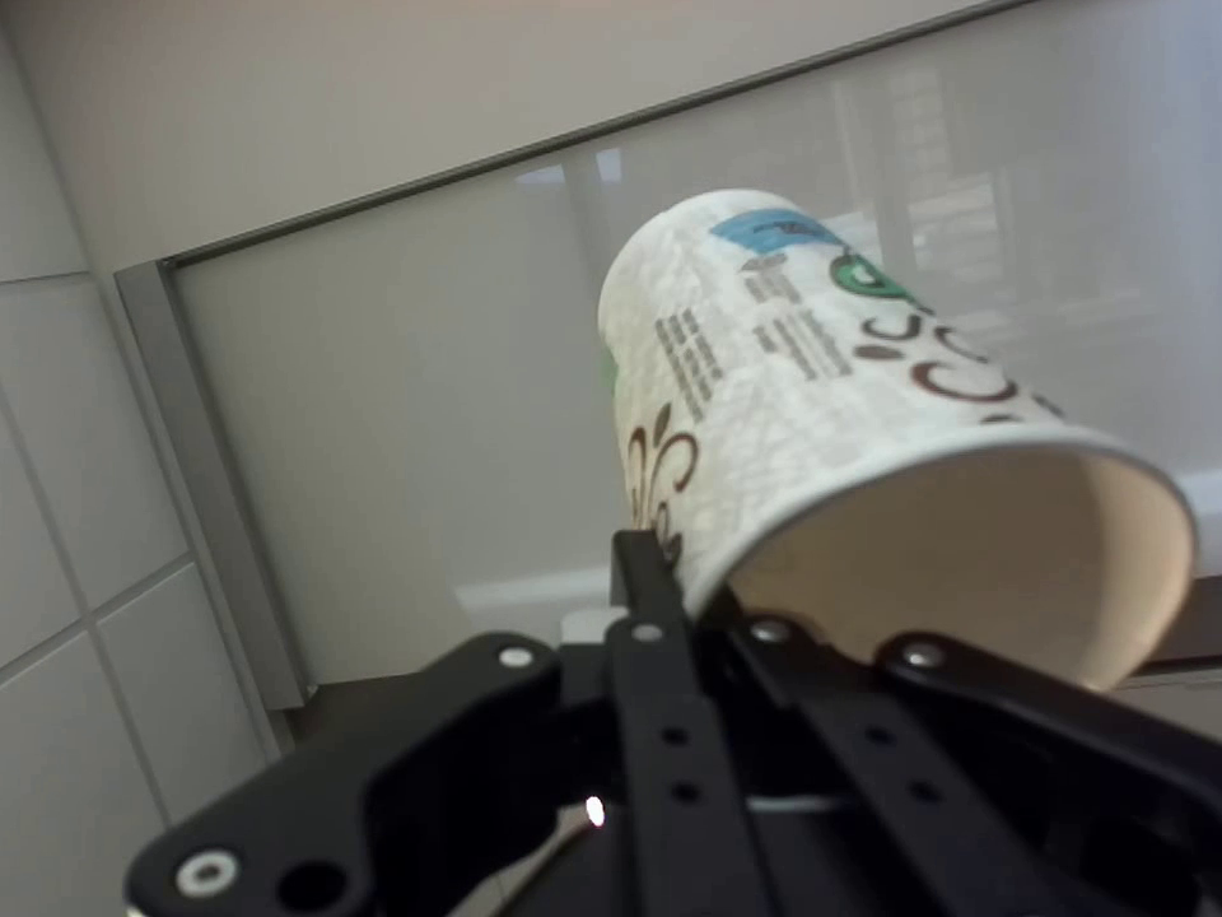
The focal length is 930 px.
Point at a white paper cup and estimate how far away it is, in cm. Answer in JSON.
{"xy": [793, 371], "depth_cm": 14.7}
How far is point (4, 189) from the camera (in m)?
1.389
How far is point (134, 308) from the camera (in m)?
1.557
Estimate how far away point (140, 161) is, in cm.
149.2
